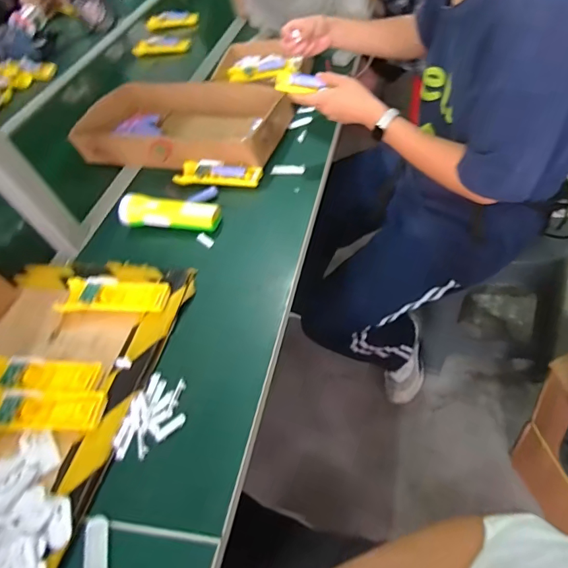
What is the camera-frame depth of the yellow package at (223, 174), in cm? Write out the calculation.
Edges: (173, 175), (261, 179)
Actual span across the view ≈ 16.7 cm
Span in pixels = √((261 - 173)² + (179 - 175)²) = 88 px
Focal length ≈ 440 px
Distance = focal length · actual span / span in pixels = 440 · 16.7 / 88 = 83.5 cm
